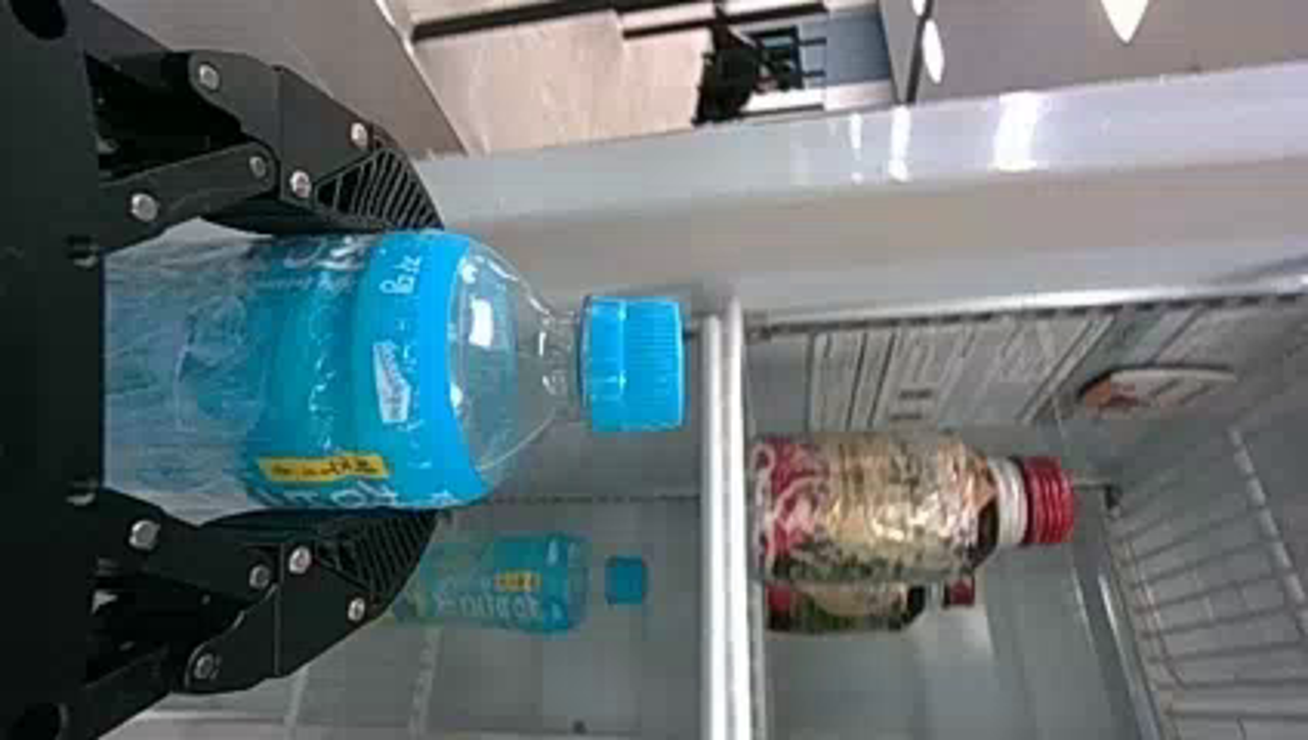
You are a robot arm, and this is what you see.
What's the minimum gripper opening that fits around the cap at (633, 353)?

0.9 inches

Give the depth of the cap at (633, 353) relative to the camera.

6.2 inches

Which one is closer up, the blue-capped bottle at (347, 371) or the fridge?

The blue-capped bottle

